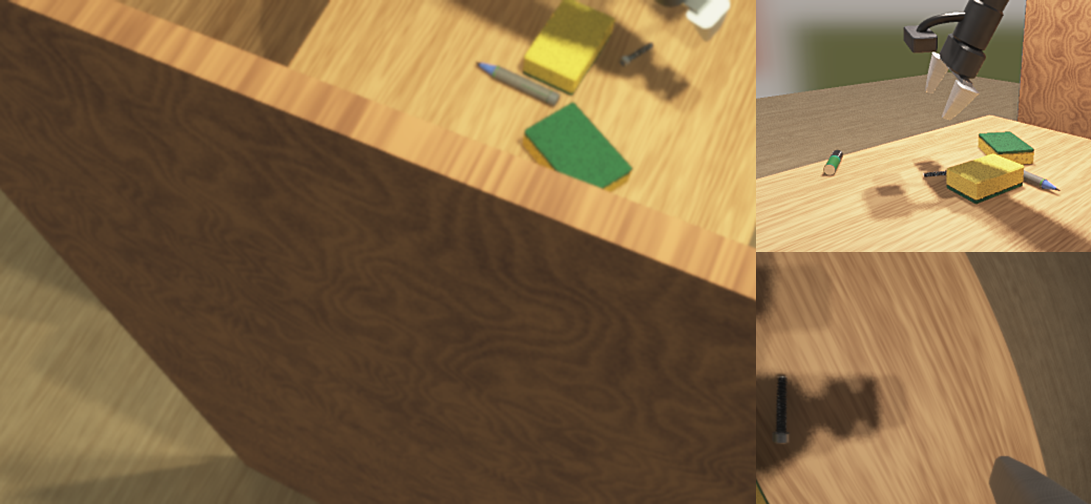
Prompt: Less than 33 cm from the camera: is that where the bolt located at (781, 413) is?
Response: yes

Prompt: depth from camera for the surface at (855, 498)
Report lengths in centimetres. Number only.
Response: 21.1

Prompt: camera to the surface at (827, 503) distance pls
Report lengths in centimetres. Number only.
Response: 20.3

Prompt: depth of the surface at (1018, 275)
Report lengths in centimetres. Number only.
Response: 123.9

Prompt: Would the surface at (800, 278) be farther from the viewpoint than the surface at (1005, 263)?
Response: no

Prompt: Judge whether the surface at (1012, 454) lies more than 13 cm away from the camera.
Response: yes

